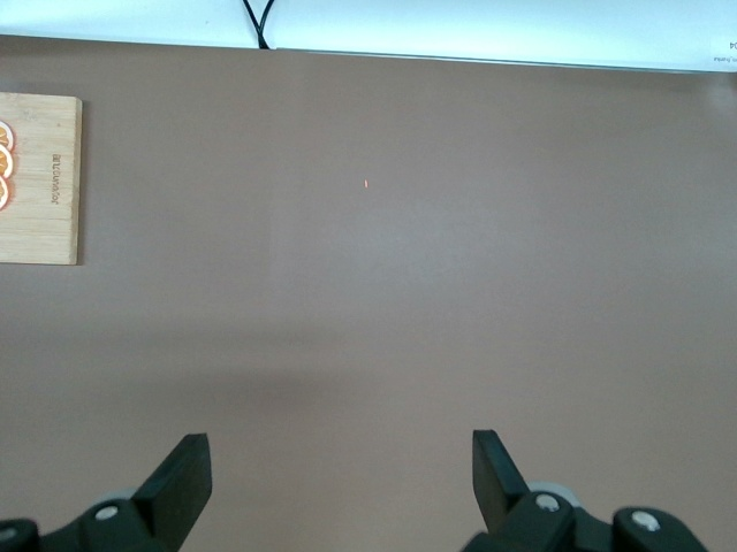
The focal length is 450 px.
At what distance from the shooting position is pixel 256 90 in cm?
64.9

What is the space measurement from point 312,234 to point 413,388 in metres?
0.273

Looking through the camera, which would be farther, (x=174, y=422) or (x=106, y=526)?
(x=174, y=422)

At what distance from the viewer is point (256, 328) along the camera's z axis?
2.129 ft

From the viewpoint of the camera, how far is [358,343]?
0.657 metres

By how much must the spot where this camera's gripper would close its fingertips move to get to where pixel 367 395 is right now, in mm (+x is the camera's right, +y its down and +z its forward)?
(6, 114, 494)

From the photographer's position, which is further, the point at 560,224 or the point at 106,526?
the point at 560,224

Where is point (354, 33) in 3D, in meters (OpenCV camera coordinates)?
(-0.026, -0.361, 0.654)

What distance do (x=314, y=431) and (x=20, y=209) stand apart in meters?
0.519

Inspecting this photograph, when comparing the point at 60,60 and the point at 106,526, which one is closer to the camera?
the point at 106,526

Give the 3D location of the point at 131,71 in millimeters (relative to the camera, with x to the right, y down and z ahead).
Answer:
(-347, -299, 639)

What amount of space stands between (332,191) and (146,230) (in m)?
0.273

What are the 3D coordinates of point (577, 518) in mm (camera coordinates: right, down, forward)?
(47, 55, 100)

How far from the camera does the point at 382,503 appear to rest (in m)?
0.660

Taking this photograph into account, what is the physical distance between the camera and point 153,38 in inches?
25.20

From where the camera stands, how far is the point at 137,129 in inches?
25.17

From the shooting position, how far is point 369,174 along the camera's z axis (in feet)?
2.161

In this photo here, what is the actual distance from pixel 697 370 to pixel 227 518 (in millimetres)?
749

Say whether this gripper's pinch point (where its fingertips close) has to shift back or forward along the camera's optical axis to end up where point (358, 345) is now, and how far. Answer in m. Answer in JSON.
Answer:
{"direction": "forward", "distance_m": 0.494}

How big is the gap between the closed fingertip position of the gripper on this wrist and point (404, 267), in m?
0.507

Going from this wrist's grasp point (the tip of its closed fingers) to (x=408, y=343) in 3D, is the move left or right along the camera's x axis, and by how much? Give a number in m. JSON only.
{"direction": "right", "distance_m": 0.065}

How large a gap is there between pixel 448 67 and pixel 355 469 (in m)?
0.617

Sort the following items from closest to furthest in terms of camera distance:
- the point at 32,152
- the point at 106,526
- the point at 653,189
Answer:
the point at 106,526 → the point at 32,152 → the point at 653,189

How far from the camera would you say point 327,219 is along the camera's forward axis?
655 millimetres

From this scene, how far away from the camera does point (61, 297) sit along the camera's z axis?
0.632 metres

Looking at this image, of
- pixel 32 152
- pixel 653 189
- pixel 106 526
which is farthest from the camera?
pixel 653 189

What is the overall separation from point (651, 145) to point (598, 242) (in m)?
0.173
